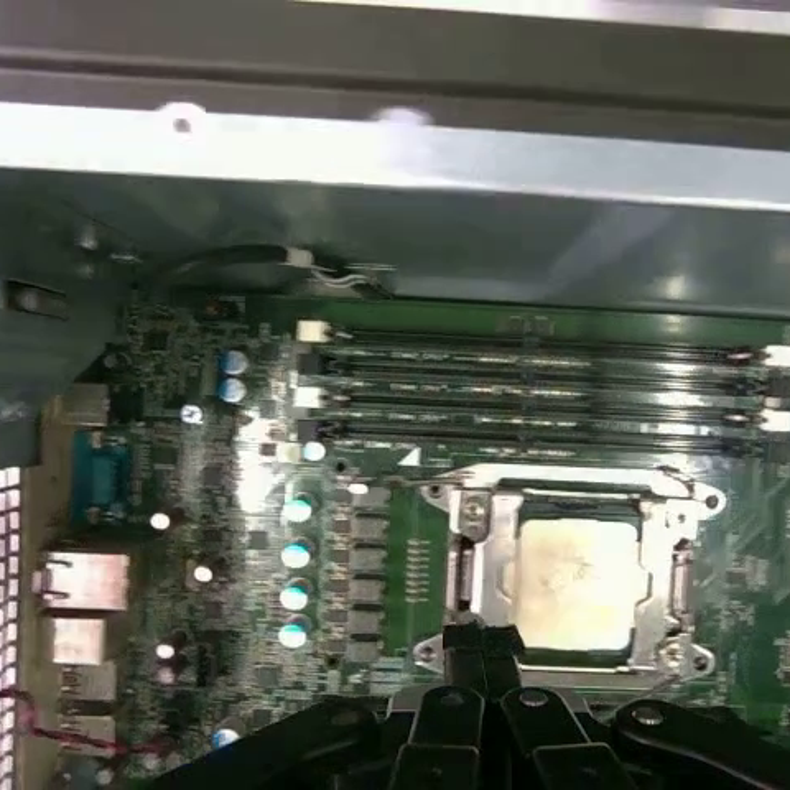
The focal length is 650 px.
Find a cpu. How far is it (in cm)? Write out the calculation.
Position in the image: (581, 575)
Opposite edges: (576, 519), (576, 652)
Size in pixels = 652 - 519 = 133 px
Real size ~ 4.5 cm
Distance = focal length * real size / size in pixels = 650 * 4.5 / 133 = 22.0 cm
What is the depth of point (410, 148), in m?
0.070
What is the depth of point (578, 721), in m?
0.106
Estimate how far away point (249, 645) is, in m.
0.222
